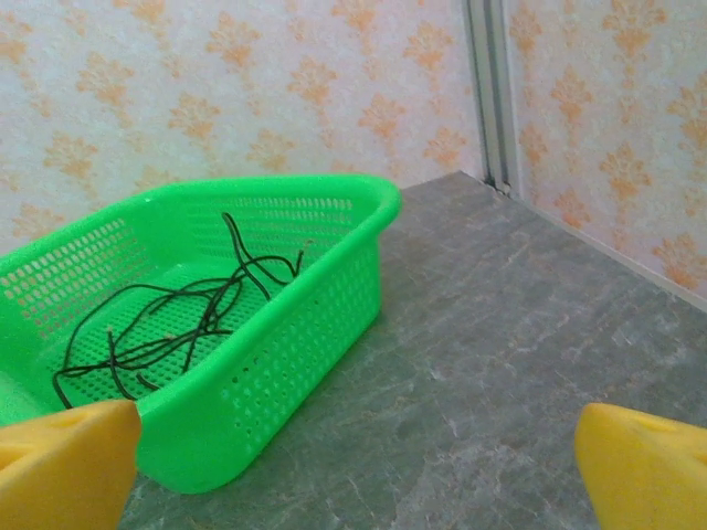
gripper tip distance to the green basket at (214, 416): 5.5 in
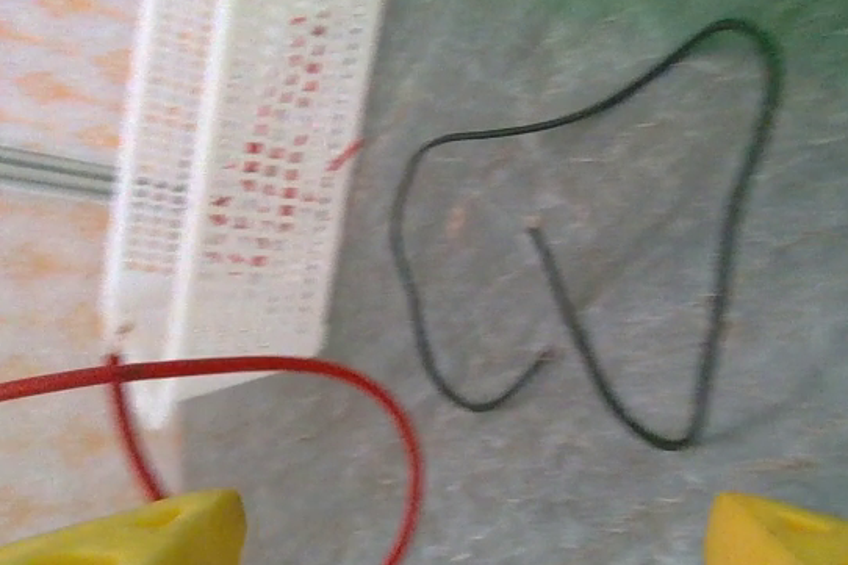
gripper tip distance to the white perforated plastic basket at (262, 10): 12.4 in
